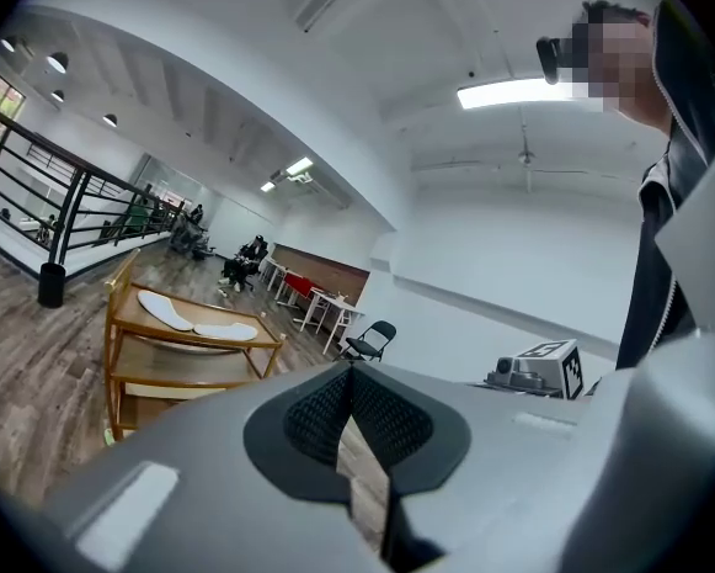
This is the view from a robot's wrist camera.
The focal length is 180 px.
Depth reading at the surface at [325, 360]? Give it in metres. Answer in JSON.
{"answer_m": 2.39}
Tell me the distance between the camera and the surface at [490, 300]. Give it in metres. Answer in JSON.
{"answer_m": 1.87}
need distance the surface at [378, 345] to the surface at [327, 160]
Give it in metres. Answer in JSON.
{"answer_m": 2.45}
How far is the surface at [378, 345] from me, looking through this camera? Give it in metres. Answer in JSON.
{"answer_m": 2.61}
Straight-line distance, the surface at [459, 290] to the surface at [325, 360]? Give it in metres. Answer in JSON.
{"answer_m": 1.93}
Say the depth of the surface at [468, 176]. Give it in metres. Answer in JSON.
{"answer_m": 2.22}
